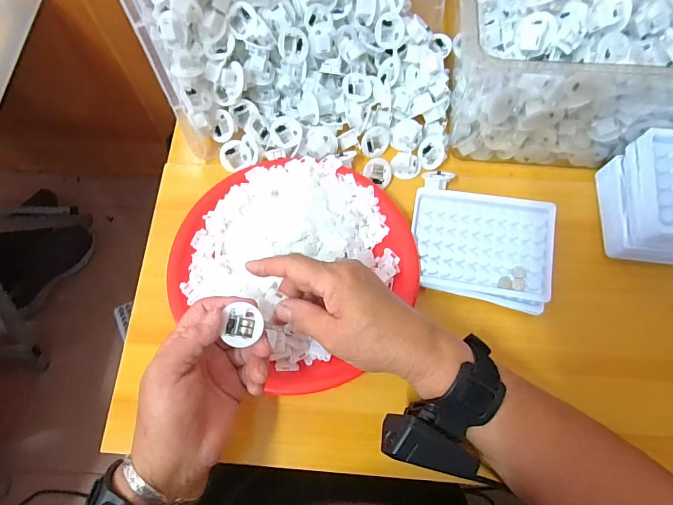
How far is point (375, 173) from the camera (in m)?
0.414
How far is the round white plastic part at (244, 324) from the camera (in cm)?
30.7
